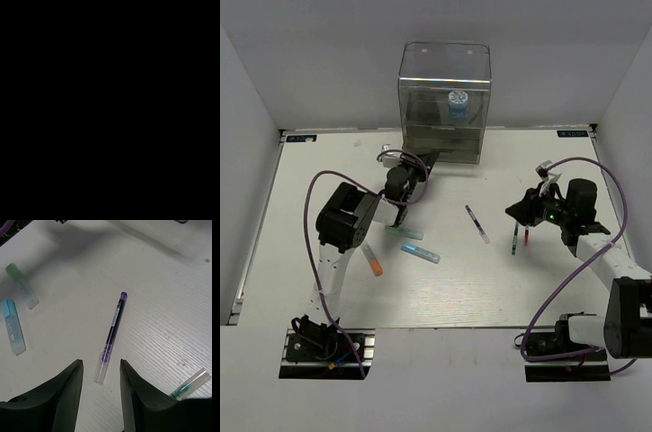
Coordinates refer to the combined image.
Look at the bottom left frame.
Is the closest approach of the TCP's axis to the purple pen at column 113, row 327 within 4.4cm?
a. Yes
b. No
b. No
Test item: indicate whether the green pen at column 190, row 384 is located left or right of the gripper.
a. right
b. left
a. right
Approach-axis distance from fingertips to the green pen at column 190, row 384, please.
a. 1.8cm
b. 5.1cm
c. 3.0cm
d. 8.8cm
c. 3.0cm
